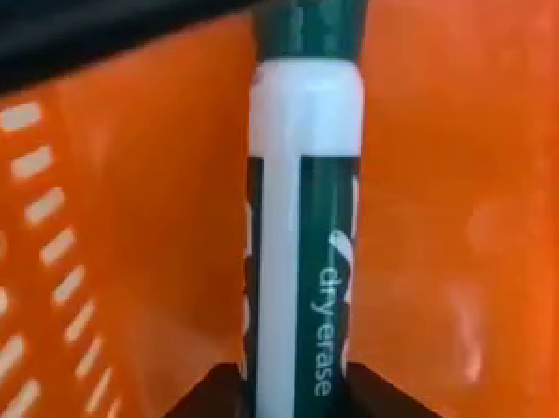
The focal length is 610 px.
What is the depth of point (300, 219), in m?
0.086
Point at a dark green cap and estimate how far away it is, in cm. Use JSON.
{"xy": [311, 21], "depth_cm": 8.2}
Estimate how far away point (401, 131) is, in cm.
11.5
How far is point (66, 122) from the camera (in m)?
0.111
